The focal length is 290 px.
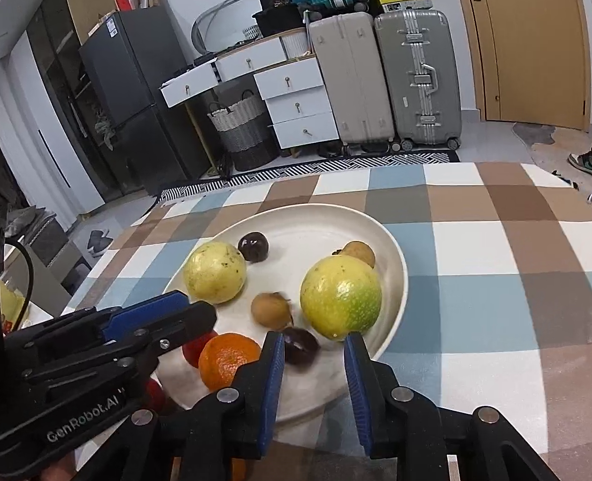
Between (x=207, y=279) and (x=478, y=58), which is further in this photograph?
(x=478, y=58)

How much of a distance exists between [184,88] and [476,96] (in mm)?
1782

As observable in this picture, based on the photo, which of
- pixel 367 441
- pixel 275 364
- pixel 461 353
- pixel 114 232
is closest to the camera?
pixel 367 441

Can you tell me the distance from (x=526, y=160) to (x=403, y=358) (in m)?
1.450

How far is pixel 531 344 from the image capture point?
122mm

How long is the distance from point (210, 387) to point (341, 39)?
1427mm

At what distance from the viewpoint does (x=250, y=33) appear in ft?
4.551

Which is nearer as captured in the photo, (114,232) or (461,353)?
(461,353)

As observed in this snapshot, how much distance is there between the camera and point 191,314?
14.3cm

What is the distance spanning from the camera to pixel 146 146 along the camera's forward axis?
1.816m

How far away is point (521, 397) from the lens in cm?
10.2

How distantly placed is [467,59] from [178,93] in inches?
69.25

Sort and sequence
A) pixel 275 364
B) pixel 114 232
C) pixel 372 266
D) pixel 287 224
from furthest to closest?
pixel 114 232
pixel 287 224
pixel 372 266
pixel 275 364

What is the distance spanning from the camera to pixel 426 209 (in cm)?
25.0

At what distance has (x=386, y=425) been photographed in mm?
58

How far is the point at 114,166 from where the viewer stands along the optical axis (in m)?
2.149

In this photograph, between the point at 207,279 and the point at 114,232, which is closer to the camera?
the point at 207,279

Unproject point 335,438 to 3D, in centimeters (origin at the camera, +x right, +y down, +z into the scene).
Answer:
(2.0, 10.5, 12.6)

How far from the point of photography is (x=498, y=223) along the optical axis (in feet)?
0.677

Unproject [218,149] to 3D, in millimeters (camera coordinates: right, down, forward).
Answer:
(-554, -658, 1939)

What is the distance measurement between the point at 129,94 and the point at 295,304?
80.95 inches

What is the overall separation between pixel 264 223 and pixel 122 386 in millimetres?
210

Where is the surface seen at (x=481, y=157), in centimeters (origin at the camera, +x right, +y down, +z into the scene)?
(88.8, -42.9, 115.0)
